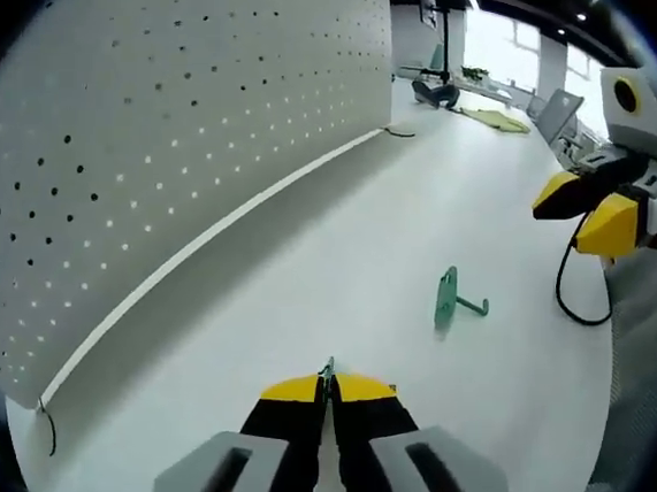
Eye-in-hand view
Checking: how far is the white desk at pixel (328, 267) from my camera right now?

18.7 centimetres

How far does the camera sit from the loose green hook at pixel (451, 300)?

13.8 centimetres

In the actual world, point (229, 248) is how far from the white desk at pixel (328, 267)?

9.3 centimetres

50 centimetres: is point (229, 248) farther than that from the camera?

no

is point (172, 238) behind point (311, 318) depth-wise

yes

